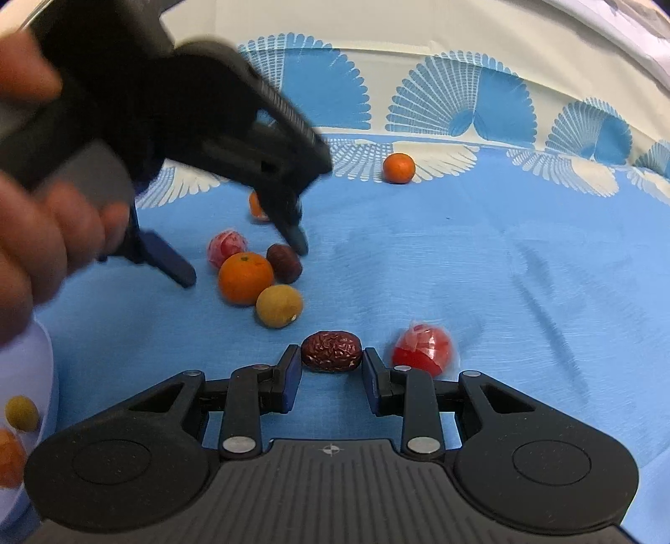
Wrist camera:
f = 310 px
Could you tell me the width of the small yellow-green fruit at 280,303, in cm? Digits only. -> 2.8
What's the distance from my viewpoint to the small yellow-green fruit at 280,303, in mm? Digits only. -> 181
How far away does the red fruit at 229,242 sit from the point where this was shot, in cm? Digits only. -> 22.1
